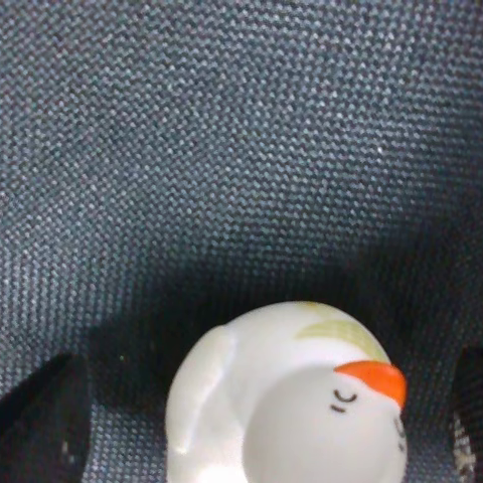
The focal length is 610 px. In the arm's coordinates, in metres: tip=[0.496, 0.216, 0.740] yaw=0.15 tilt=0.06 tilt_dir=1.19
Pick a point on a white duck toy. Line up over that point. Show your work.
White duck toy: pixel (279, 403)
Where the gripper would land: (267, 394)
Gap right in the image ≈ 0.001 m
Gap up in the image ≈ 0.011 m
Image right, in the arm's axes = (cos(yaw), sin(yaw)) = (cos(0.15), sin(0.15)) = (0.989, 0.149)
Image up, in the arm's axes = (-sin(yaw), cos(yaw)) = (-0.149, 0.989)
Move = gap right × image right + gap up × image up = 0.001 × (0.989, 0.149) + 0.011 × (-0.149, 0.989) = (-0.001, 0.011) m
Goal = tip + move = (0.496, 0.216) + (-0.001, 0.011) = (0.495, 0.227) m
Distance to move = √((-0.001)² + 0.011²) = 0.011 m
Lined up before moving (within 0.02 m)? 0.011 < 0.02, so yes
